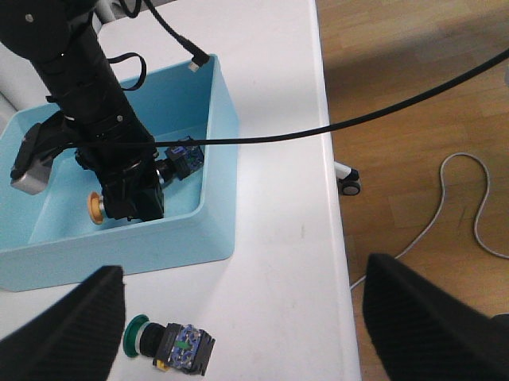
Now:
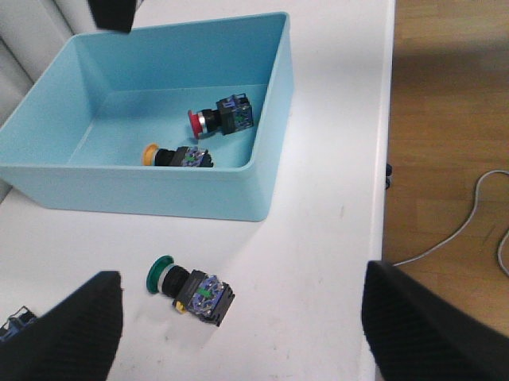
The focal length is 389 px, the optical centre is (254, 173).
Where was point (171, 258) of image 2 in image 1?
[145, 316]
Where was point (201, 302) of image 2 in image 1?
[181, 355]
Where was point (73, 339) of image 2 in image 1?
on the gripper
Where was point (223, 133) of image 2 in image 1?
[180, 178]
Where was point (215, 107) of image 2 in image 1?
[164, 156]
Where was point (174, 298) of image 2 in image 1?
[153, 356]
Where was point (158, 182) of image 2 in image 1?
[116, 243]
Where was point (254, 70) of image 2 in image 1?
[196, 111]
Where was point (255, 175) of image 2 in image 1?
[209, 215]
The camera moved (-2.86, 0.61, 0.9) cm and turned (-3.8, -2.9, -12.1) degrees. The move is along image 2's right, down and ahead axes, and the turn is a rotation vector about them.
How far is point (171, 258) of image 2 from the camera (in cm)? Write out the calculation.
In image 1: (145, 316)
Lens distortion: small
Corrected for the turn = (145, 316) rotated by (3.8, 2.9, 12.1) degrees = (144, 263)
Shift in x = 144 − 171 = -27 px
Pixels from centre = 144 − 254 = -110 px
Depth = (focal length × move right − pixels from centre × move ahead) ÷ shift = (389 × (-2.86) − (-110) × 0.9) ÷ (-27) = (-1112.54 − (-99)) ÷ (-27) = -1013.54 ÷ (-27) = 37.5 cm
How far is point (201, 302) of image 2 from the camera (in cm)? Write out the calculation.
In image 1: (181, 355)
Lens distortion: small
Corrected for the turn = (181, 355) rotated by (3.8, 2.9, 12.1) degrees = (170, 307)
Shift in x = 170 − 201 = -31 px
Pixels from centre = 170 − 254 = -84 px
Depth = (focal length × move right − pixels from centre × move ahead) ÷ shift = (389 × (-2.86) − (-84) × 0.9) ÷ (-31) = (-1112.54 − (-75.6)) ÷ (-31) = -1036.94 ÷ (-31) = 33.4 cm
